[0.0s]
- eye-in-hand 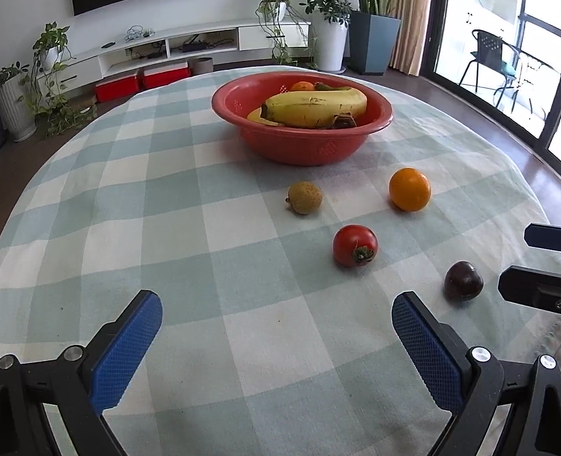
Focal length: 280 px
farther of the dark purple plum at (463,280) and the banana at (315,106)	the banana
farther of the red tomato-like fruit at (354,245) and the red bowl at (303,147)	the red bowl
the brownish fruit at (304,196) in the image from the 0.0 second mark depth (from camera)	9 inches
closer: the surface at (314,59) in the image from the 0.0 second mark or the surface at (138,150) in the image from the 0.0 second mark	the surface at (138,150) in the image from the 0.0 second mark
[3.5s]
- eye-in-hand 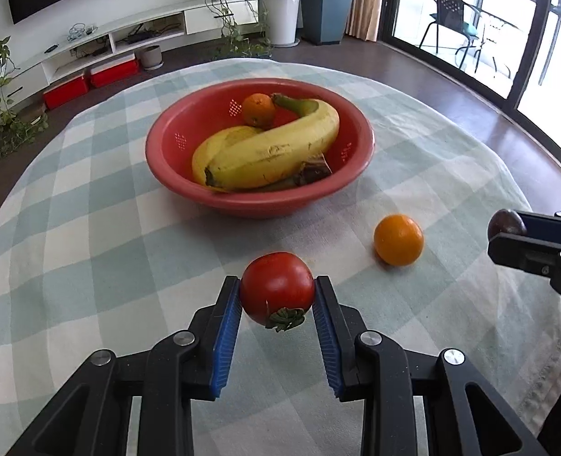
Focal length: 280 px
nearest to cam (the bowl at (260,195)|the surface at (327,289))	the surface at (327,289)
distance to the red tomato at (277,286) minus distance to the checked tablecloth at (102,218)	-5 inches
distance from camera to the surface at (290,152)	7 inches
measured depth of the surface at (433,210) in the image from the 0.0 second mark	9 inches
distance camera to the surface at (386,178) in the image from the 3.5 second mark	10 inches
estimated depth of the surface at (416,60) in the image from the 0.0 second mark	79 inches
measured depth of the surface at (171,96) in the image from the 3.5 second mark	15 inches
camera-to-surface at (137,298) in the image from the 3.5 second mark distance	7 inches
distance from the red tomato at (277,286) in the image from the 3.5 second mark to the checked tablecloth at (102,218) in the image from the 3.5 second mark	8 inches
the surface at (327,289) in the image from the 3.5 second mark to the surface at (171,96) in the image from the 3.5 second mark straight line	15 inches
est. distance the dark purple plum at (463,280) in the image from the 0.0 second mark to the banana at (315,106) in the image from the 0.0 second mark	7 inches
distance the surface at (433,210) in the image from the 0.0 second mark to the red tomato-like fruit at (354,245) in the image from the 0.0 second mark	4 inches
